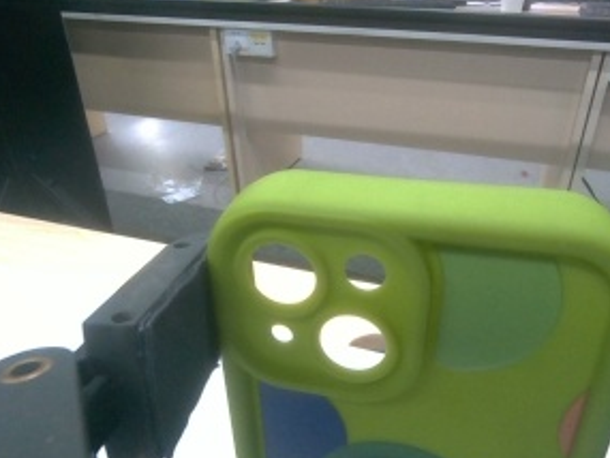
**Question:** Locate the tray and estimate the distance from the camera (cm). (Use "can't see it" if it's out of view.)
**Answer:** can't see it

